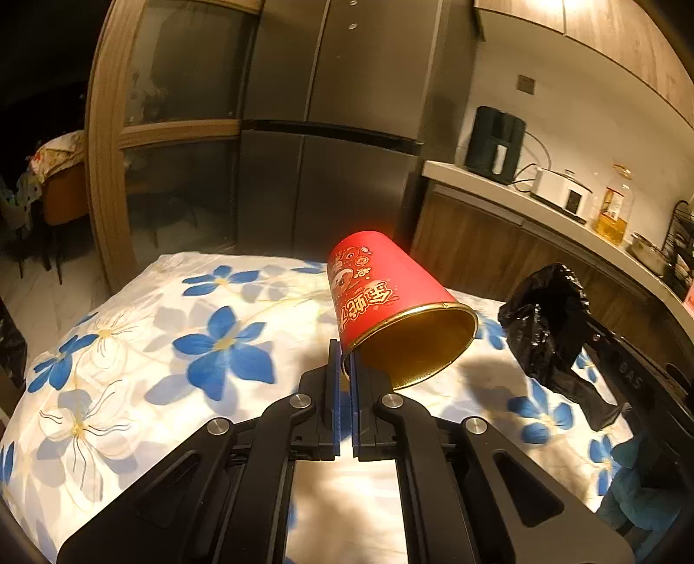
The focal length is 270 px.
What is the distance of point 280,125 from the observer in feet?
2.565

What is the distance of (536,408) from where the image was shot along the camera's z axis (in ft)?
0.667

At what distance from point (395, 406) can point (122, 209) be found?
39.25 inches

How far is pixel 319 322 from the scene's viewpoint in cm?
27.0

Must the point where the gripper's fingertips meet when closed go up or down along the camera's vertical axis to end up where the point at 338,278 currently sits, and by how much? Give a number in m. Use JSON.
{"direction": "up", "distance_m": 0.038}

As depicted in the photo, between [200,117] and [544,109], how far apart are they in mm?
1502

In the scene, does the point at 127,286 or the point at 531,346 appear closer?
the point at 531,346

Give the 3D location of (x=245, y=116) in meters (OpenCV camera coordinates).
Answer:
(-0.386, -0.650, 0.835)

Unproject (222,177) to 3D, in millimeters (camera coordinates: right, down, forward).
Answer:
(-532, -463, 1008)

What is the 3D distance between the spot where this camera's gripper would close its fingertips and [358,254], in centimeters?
5.4

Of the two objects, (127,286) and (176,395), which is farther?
(127,286)

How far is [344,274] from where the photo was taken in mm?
139

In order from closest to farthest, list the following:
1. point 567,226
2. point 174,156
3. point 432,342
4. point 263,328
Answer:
1. point 432,342
2. point 263,328
3. point 567,226
4. point 174,156

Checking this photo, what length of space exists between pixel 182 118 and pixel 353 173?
701 mm

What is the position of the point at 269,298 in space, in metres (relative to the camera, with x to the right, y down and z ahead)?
(-0.087, 0.016, 0.297)

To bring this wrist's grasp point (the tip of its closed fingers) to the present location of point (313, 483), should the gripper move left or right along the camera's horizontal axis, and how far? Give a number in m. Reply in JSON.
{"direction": "left", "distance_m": 0.019}

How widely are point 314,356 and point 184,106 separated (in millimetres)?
1035

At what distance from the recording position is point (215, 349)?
210 mm

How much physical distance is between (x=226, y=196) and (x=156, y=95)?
57.3 centimetres

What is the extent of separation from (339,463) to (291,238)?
863mm

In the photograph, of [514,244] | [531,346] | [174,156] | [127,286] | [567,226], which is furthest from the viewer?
[174,156]

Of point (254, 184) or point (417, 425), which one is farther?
point (254, 184)

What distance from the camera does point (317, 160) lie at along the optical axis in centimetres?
76.1

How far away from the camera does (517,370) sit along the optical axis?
0.254 meters

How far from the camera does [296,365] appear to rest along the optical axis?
217 mm

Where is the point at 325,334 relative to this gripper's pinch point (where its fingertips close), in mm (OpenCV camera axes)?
(-20, 14, 127)

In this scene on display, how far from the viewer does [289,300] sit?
298 millimetres
